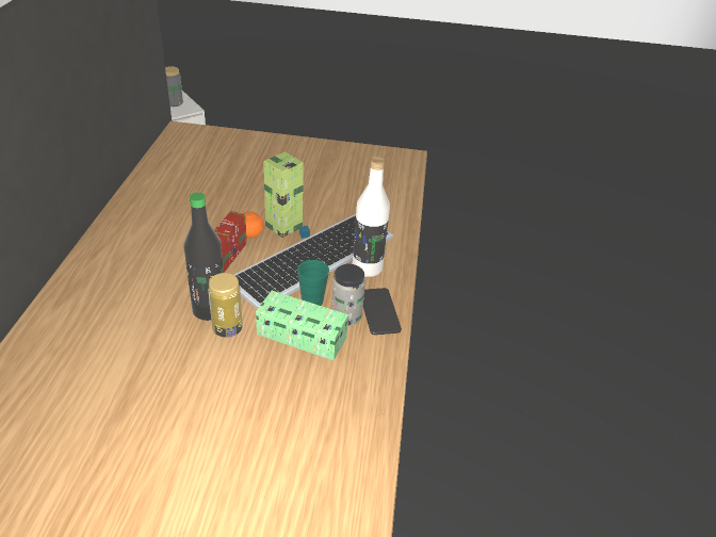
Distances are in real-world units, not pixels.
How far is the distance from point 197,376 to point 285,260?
15.38 inches

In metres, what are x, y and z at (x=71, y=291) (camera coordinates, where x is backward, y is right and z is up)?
(-1.468, -0.653, -0.052)

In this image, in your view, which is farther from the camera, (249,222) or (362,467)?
(249,222)

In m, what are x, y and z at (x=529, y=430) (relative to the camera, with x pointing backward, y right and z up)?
(-2.318, 0.604, -0.575)

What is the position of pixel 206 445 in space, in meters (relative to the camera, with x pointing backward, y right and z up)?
(-1.181, -0.277, -0.324)

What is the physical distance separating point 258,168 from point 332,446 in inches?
38.94

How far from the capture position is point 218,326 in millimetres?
1365

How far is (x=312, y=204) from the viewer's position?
1801mm

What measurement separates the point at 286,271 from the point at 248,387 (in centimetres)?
34.7

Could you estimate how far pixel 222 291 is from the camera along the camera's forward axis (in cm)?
130.4

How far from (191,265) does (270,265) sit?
260 mm

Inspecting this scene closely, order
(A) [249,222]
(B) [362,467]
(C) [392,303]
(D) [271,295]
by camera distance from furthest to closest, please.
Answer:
(A) [249,222] → (C) [392,303] → (D) [271,295] → (B) [362,467]

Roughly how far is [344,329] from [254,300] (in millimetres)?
232

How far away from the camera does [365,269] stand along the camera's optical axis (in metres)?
1.563

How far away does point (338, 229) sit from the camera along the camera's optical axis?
1693mm

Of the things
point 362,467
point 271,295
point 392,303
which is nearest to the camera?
point 362,467

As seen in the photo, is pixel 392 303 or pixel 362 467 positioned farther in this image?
pixel 392 303

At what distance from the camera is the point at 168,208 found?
5.711ft

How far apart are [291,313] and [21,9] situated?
0.802 m

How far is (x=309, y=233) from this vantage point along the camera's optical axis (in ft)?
5.494

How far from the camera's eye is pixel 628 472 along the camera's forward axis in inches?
87.18

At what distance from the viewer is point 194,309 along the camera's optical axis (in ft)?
4.658
